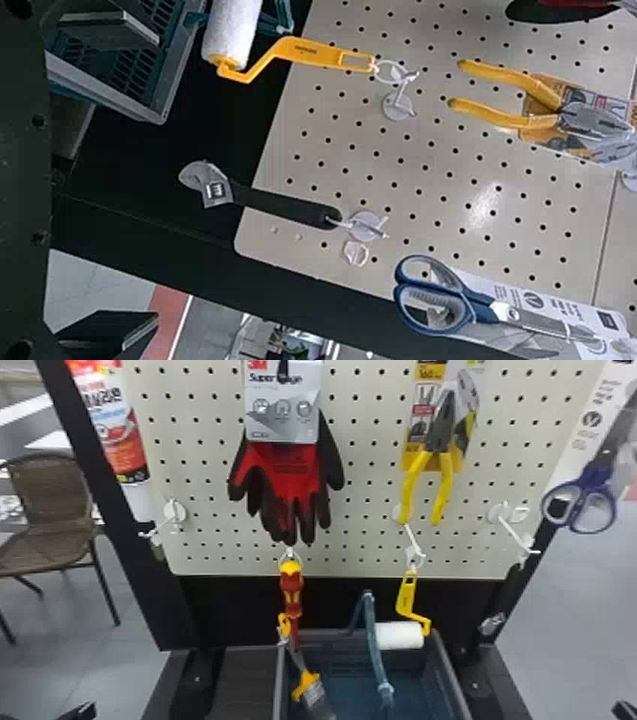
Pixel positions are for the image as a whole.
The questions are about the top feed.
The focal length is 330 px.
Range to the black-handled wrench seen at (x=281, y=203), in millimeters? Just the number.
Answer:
284
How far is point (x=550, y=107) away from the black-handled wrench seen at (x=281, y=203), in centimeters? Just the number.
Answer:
25.6
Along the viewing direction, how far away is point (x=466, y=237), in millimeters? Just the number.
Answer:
363
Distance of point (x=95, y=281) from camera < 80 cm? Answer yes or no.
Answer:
no
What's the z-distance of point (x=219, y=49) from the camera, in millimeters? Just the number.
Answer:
289
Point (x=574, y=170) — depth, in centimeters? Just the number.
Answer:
37.0
